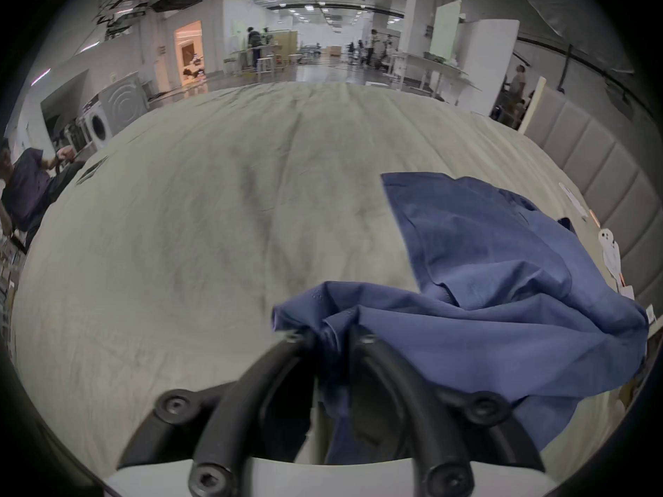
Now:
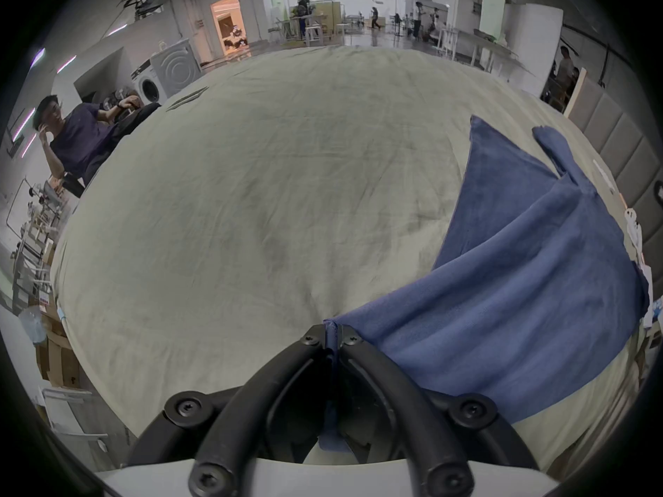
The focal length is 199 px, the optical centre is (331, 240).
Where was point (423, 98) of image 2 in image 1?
[275, 170]
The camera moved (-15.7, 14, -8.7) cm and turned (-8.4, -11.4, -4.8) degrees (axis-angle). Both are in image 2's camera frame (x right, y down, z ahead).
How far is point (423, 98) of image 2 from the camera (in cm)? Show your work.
Same point in image 1: (275, 170)
Lens distortion: too large to triangulate
Depth by eye: about 24.5 cm
